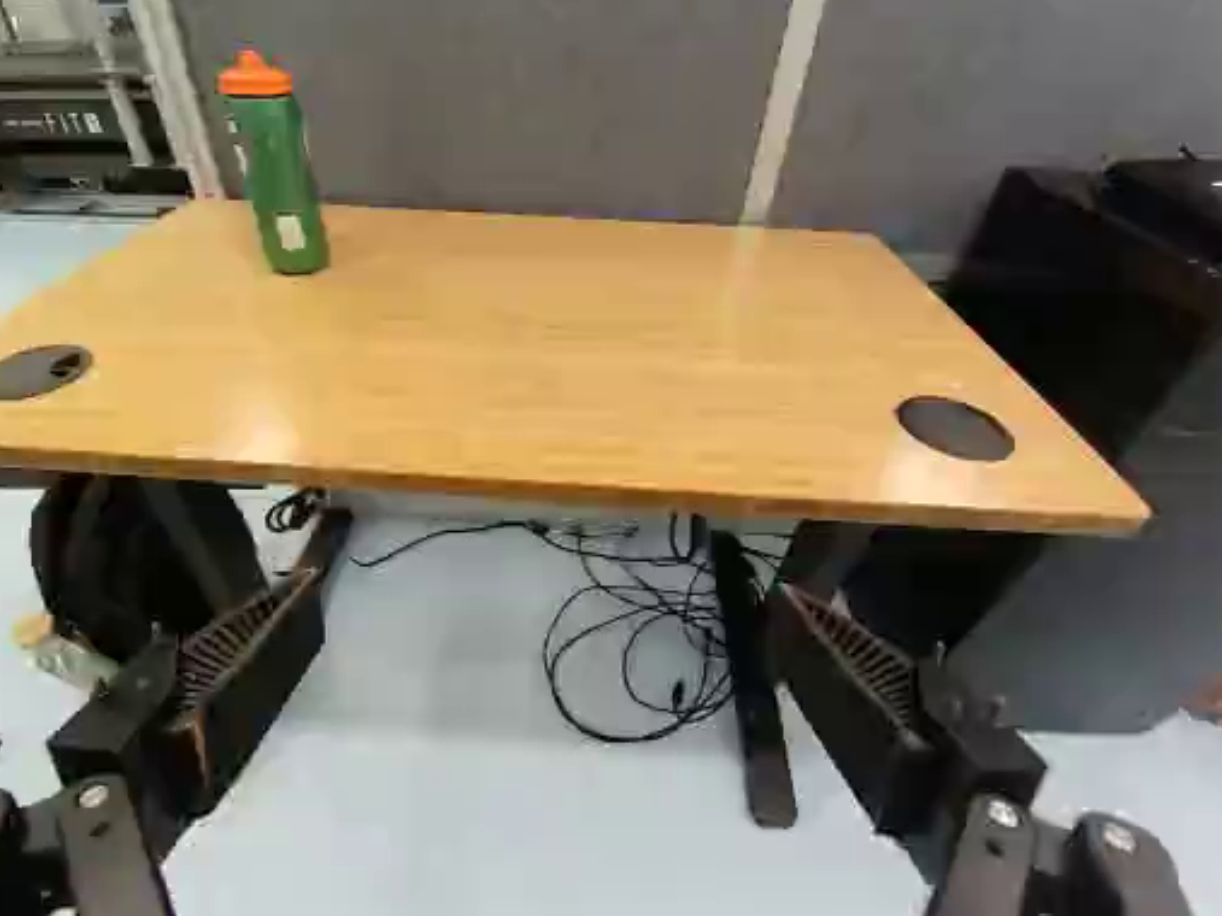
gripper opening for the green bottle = 70 mm
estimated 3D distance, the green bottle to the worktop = 361 mm
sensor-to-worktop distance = 578 mm
